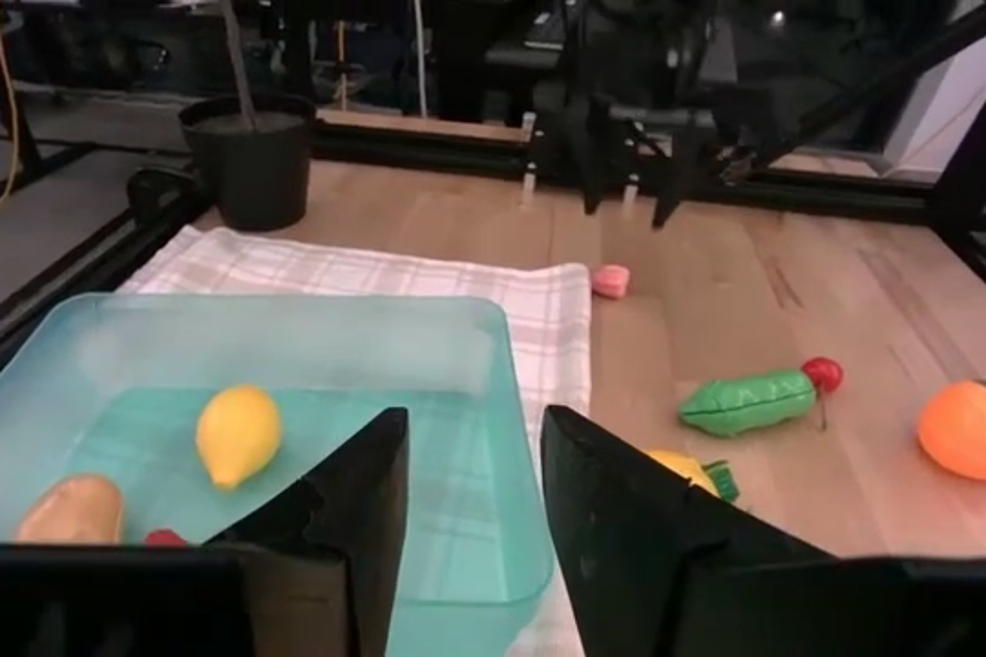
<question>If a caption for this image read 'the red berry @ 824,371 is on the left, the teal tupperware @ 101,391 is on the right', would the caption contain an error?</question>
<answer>yes</answer>
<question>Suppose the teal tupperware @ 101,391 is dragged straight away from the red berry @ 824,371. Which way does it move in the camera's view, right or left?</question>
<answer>left</answer>
